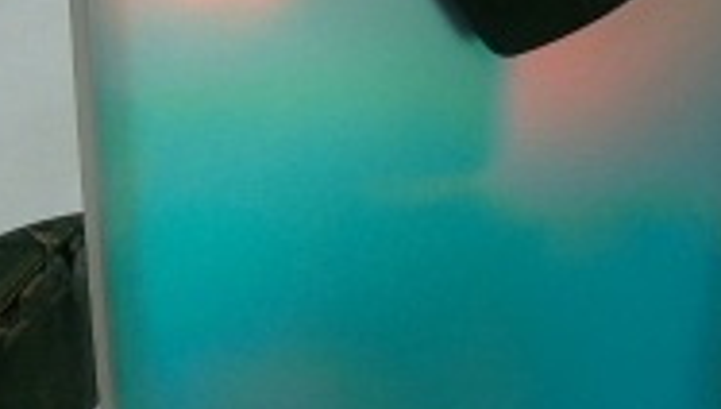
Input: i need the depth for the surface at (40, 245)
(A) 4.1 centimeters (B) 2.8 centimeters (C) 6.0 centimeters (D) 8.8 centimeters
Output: D
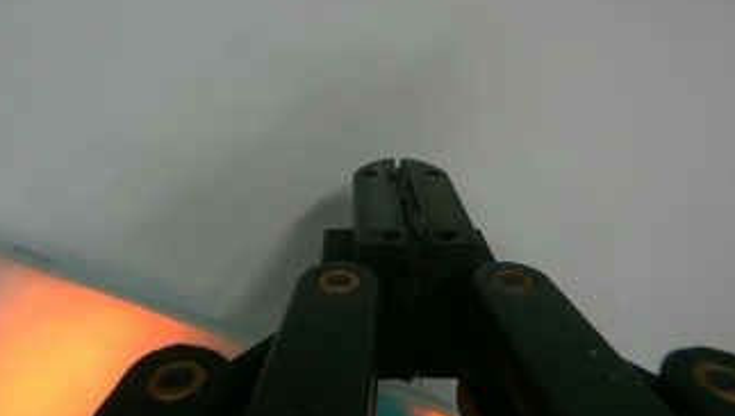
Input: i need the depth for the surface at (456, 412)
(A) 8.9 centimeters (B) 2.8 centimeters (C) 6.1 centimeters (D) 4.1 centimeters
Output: A
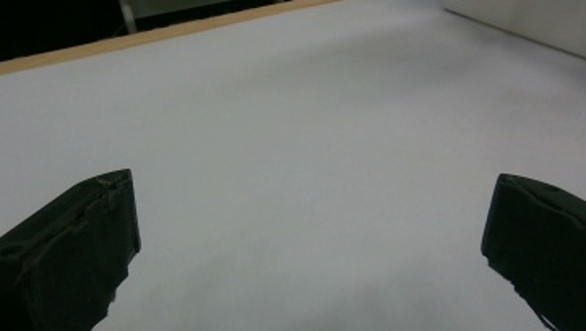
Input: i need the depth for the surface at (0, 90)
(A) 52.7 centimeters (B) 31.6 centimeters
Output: B
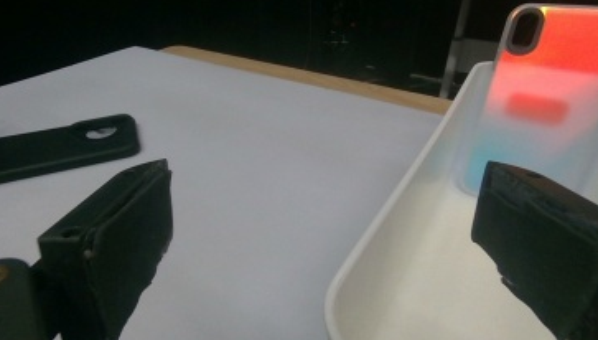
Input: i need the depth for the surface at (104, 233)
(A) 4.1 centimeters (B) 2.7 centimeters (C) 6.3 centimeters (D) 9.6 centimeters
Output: C
